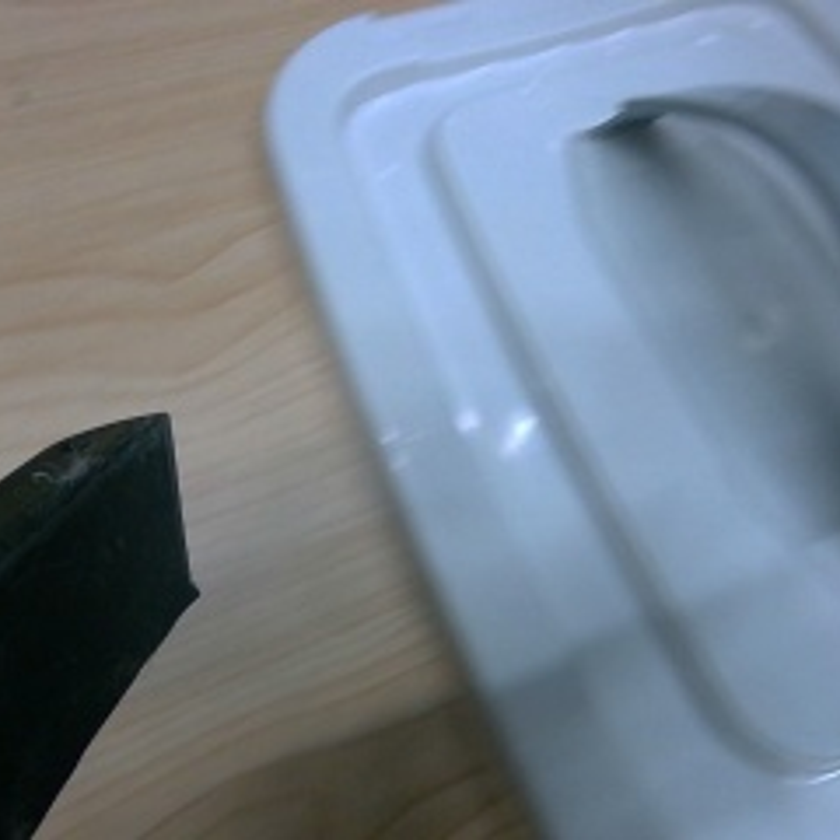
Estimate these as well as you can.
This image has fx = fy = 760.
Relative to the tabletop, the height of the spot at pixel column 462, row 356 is 0 mm.
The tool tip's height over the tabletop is 45 mm.
